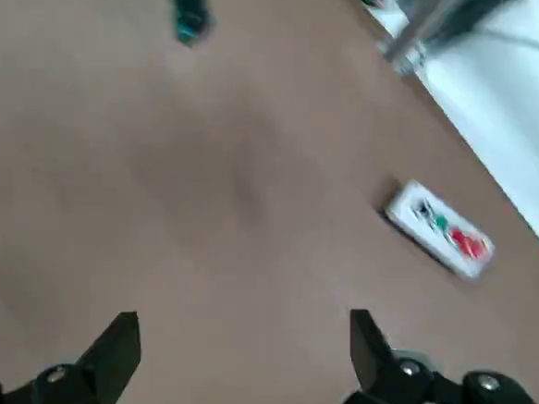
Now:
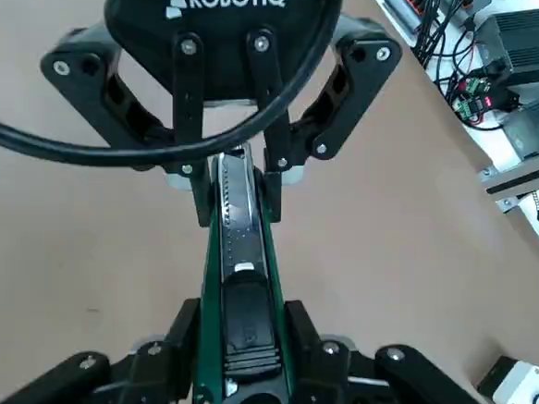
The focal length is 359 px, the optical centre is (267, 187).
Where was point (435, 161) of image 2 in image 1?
[340, 37]
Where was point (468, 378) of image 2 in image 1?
[372, 206]
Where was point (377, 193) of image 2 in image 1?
[291, 68]
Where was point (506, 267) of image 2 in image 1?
[401, 119]
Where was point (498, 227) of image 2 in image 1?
[395, 87]
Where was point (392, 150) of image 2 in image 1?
[302, 30]
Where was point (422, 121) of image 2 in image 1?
[328, 4]
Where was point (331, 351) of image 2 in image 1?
on the gripper
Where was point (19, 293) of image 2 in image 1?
out of view
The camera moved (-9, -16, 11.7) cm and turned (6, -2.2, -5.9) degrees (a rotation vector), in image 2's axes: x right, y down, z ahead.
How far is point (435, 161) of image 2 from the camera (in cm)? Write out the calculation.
Same point in image 1: (340, 37)
Lens distortion: small
Corrected for the turn = (340, 37) rotated by (-6, 2.2, 5.9) degrees = (364, 87)
Disparity in y = 87 - 161 = -74 px
Pixels from centre = 87 - 187 = -100 px
Depth = (focal length * move down - pixels from centre * move ahead) / disparity = (359 * (-16) - (-100) * 11.7) / (-74) = (-5744 - (-1170)) / (-74) = -4574 / (-74) = 61.8 cm
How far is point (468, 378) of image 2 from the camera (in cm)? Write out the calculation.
Same point in image 1: (372, 206)
Lens distortion: small
Corrected for the turn = (372, 206) rotated by (-6, 2.2, 5.9) degrees = (384, 256)
Disparity in y = 256 - 378 = -122 px
Pixels from centre = 256 - 187 = 69 px
Depth = (focal length * move down - pixels from centre * move ahead) / disparity = (359 * (-16) - 69 * 11.7) / (-122) = (-5744 - 807.3) / (-122) = -6551.3 / (-122) = 53.7 cm
